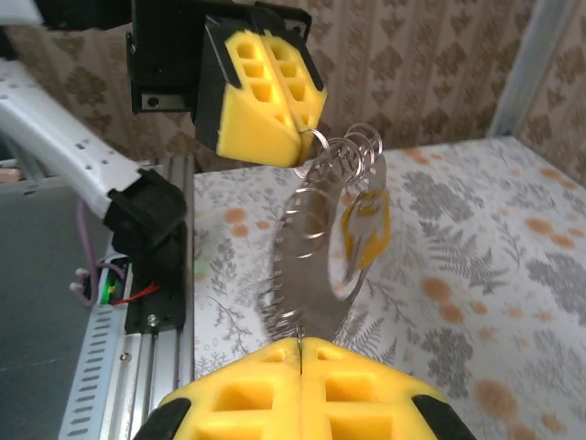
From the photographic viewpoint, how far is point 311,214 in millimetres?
153

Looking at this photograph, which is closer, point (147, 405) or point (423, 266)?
point (147, 405)

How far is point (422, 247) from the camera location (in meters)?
0.542

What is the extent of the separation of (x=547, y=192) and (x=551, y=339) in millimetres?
328

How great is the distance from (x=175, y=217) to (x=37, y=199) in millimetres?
386

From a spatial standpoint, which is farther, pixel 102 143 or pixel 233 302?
pixel 233 302

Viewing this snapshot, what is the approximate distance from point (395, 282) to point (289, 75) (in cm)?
38.1

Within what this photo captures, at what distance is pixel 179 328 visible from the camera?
1.446 ft

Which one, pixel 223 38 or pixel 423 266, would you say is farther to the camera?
pixel 423 266

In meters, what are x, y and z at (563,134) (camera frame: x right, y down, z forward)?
(0.551, -0.176, 0.727)

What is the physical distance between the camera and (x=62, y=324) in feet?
1.458

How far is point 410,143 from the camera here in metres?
0.849

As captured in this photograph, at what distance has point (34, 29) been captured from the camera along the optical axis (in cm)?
55.4

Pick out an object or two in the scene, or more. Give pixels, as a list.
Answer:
- yellow tag [366, 229]
- keyring [347, 151]

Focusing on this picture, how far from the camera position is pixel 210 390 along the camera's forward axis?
0.066 metres

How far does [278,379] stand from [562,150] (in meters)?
0.882

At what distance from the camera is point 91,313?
17.98 inches

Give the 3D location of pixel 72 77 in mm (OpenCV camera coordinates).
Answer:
(-383, -244, 608)
